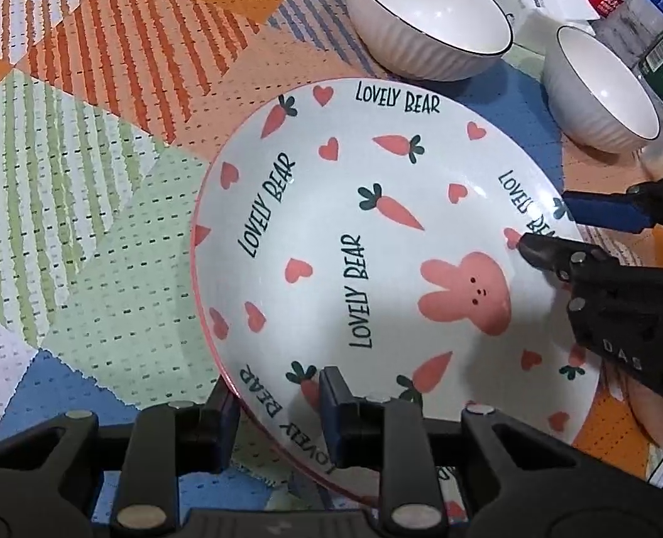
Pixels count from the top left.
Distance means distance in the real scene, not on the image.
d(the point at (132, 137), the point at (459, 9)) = 0.252 m
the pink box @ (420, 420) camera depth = Not visible
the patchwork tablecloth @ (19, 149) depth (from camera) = 0.202 m
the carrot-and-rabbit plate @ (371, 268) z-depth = 0.203 m
